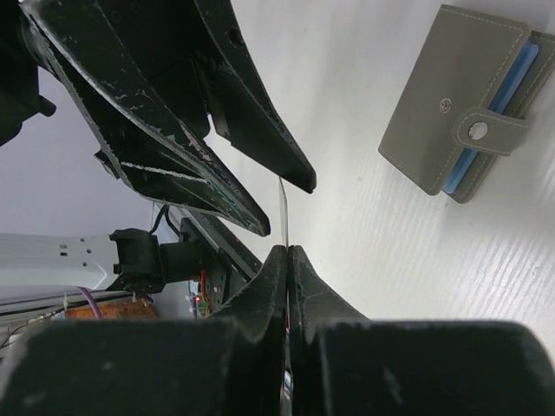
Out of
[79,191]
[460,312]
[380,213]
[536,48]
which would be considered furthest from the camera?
[79,191]

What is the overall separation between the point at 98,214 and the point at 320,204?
62.7 centimetres

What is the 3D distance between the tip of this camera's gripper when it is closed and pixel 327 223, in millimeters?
215

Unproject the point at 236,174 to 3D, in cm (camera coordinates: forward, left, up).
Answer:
(51.8, 5.6, 4.6)

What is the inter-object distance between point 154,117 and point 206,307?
489 mm

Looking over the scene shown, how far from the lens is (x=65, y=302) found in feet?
2.616

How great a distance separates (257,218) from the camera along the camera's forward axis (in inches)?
6.82

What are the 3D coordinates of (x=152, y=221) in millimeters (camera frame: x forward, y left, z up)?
(899, 295, -32)

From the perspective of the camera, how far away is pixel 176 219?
72.3 cm

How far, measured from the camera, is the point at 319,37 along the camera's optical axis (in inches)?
14.20

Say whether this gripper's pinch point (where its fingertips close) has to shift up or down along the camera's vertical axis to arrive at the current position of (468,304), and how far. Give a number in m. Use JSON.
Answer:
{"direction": "down", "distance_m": 0.046}

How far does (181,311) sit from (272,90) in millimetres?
466

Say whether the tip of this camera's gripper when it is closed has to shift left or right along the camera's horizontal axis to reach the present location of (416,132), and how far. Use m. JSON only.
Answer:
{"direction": "right", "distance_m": 0.089}

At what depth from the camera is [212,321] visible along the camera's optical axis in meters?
0.034

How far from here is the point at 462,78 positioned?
0.216 m

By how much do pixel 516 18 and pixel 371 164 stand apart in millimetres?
137

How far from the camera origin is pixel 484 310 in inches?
9.14

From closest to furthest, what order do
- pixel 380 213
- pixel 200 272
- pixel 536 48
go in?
pixel 536 48, pixel 380 213, pixel 200 272

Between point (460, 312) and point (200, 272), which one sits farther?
point (200, 272)

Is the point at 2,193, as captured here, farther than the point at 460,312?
Yes

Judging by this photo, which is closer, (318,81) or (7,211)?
(318,81)

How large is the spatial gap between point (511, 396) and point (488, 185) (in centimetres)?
23.0

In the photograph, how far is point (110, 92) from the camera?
5.63 inches

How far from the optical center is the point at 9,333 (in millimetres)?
730

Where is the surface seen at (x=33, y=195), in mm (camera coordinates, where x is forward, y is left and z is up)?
(742, 474, 25)

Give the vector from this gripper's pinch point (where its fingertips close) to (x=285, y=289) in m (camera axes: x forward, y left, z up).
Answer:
(-0.051, 0.002, -0.004)

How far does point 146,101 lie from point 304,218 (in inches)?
10.20
